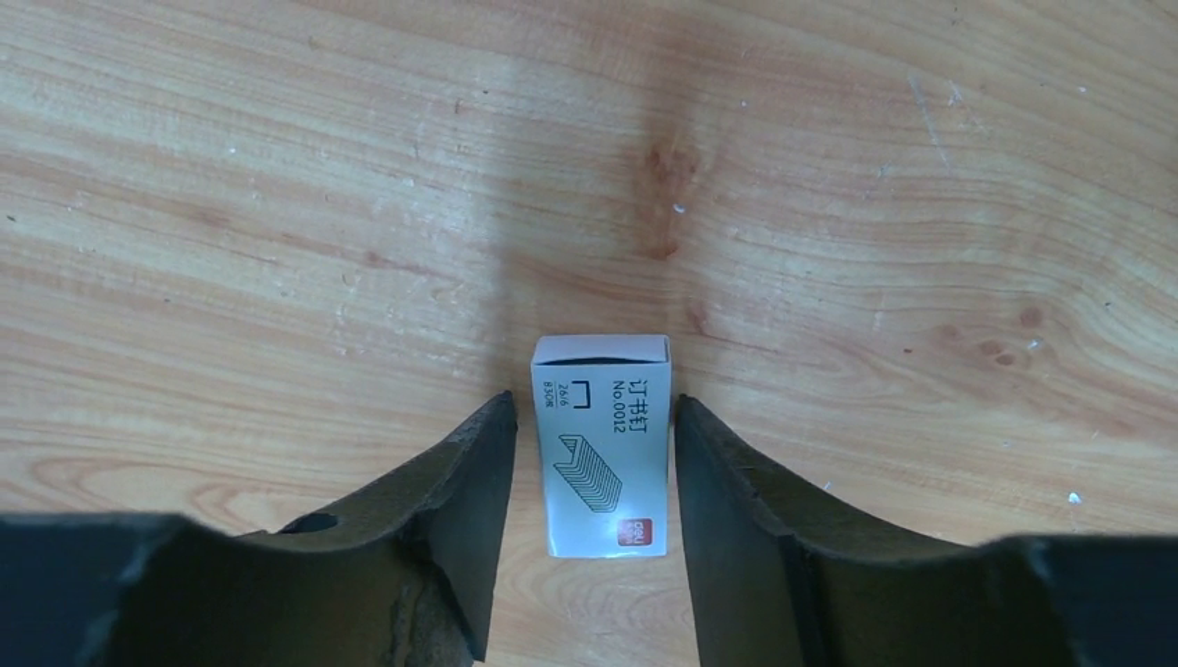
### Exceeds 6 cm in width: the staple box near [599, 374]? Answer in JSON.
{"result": false}

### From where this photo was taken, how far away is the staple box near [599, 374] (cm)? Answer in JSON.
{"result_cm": 12.9}

